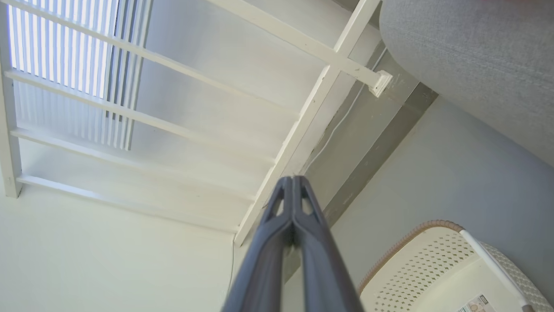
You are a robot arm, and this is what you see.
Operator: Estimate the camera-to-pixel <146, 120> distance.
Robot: 77.4 centimeters
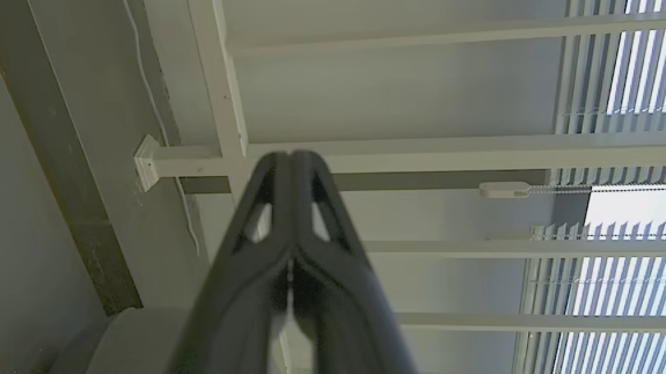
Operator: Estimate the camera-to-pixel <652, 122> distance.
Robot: 94.6 centimeters
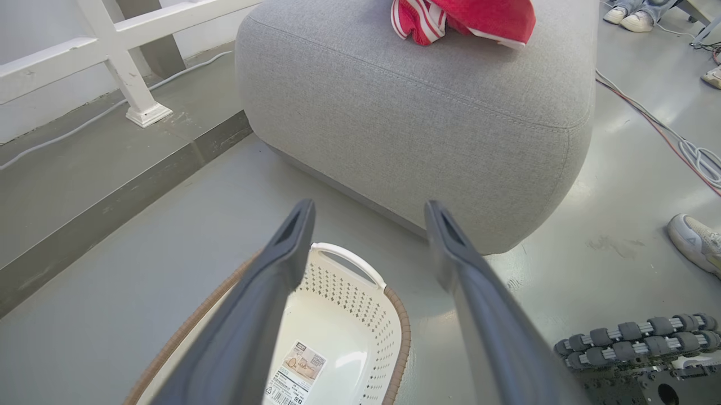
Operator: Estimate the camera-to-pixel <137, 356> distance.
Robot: 38.8 centimeters
